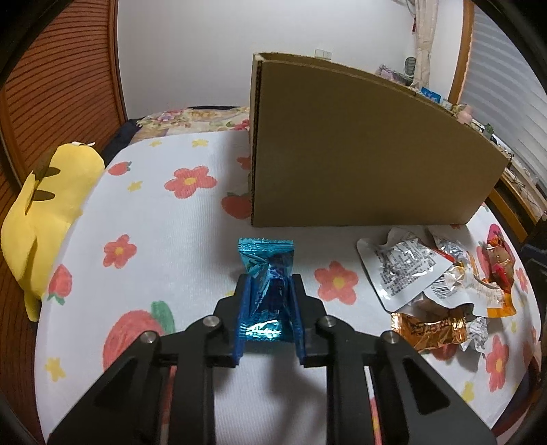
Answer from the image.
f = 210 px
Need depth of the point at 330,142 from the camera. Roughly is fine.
roughly 11 centimeters

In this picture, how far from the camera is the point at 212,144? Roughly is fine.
roughly 26 centimeters

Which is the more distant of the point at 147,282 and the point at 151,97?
the point at 151,97

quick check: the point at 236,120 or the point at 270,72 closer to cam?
the point at 270,72

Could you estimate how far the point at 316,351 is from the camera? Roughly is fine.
roughly 6 centimeters

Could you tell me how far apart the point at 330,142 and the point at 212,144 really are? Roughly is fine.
roughly 20 centimeters

